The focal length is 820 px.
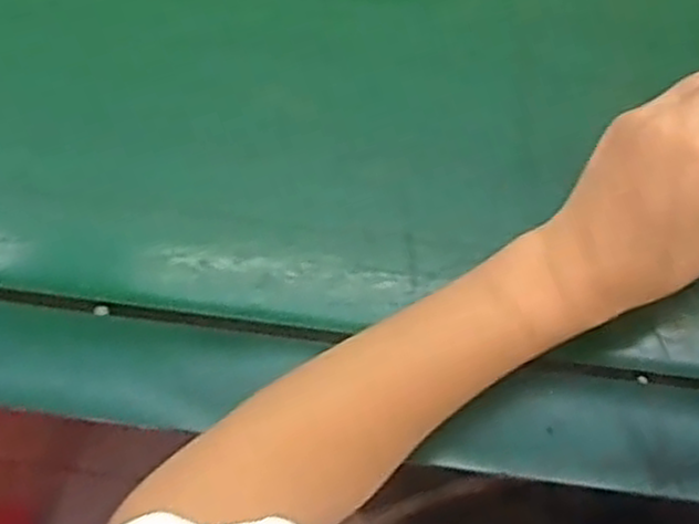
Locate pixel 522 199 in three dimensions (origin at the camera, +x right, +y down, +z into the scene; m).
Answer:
(0.089, -0.032, 0.411)

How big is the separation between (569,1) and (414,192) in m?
0.135

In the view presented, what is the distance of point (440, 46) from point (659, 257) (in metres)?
0.200

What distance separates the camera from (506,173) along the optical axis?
0.417 metres

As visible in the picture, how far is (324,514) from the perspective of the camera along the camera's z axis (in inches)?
14.52

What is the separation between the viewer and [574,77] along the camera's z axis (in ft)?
1.363

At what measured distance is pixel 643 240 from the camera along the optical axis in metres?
0.312

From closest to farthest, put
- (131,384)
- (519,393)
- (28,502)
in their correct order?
(519,393) → (131,384) → (28,502)

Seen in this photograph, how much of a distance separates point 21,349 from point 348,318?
15.6 cm

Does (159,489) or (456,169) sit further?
(456,169)

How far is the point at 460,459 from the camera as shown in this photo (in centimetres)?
38.4

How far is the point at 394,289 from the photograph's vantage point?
42.3 centimetres

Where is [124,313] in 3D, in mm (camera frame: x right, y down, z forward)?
(-108, 25, 453)

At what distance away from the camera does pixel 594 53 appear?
1.365 ft

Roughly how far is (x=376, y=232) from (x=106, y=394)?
148mm

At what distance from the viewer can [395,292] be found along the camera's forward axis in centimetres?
42.3

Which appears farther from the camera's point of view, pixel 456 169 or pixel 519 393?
pixel 456 169

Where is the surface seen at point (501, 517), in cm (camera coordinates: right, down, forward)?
(11.1, 18.3, 58.8)

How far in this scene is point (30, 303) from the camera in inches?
18.25

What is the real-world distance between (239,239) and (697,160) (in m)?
0.249

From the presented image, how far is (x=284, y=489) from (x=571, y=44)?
261mm

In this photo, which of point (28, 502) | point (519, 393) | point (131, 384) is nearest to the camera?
point (519, 393)

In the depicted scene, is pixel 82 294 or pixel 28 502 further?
pixel 28 502
